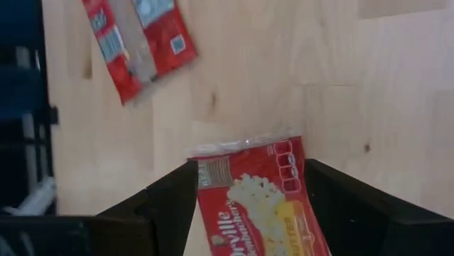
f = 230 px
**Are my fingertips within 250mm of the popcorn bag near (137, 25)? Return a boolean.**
True

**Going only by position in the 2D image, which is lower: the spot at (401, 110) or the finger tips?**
The finger tips.

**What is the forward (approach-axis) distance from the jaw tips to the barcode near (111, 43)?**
Roughly 16.0cm.

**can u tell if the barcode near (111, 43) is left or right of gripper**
Left.

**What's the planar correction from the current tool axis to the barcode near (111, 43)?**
Left: 13.4cm, up: 5.6cm.

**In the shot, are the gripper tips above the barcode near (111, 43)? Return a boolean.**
False.

